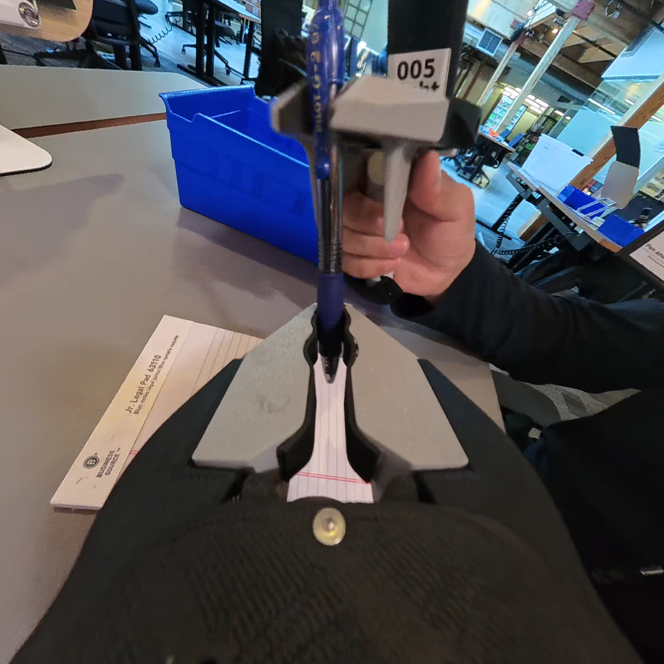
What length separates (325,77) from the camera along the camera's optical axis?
0.271ft

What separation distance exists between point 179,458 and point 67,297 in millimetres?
215

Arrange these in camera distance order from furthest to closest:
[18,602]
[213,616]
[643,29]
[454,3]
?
[643,29] > [454,3] > [18,602] > [213,616]

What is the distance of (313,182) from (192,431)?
0.090 metres

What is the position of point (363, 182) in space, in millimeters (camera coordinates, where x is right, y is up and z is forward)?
(20, 95, 176)

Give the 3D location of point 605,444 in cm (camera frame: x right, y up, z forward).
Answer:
(31.6, -13.0, 32.2)

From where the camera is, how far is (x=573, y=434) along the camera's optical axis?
36.4 cm

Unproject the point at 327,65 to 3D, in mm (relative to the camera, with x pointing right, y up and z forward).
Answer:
(-1, 78, 82)

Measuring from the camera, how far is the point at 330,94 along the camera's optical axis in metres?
0.083

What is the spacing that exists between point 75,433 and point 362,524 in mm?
179

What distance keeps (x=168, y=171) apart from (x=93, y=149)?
0.263 ft

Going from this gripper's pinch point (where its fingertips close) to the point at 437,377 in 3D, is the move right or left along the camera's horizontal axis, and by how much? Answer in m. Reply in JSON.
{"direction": "right", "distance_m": 0.034}

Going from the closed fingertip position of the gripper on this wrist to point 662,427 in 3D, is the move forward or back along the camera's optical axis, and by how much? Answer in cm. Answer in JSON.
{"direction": "forward", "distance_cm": 13.1}

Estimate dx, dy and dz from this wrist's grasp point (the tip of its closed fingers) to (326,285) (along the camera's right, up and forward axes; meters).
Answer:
(-0.002, 0.005, -0.039)

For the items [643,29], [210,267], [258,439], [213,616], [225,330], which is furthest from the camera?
[643,29]

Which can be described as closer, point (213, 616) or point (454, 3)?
point (213, 616)

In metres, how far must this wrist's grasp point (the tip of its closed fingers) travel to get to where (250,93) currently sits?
0.421

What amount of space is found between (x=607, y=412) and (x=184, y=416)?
0.476 meters

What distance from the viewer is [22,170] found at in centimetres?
26.6

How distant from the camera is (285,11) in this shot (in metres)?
1.897

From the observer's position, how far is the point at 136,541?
0.051m

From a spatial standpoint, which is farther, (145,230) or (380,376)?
(145,230)

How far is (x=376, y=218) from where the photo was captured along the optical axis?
0.566 feet

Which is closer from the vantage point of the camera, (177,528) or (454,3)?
(177,528)

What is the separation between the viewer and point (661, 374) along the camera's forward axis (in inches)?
12.01

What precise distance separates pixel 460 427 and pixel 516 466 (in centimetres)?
1.4

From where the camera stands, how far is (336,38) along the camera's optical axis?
0.081 m
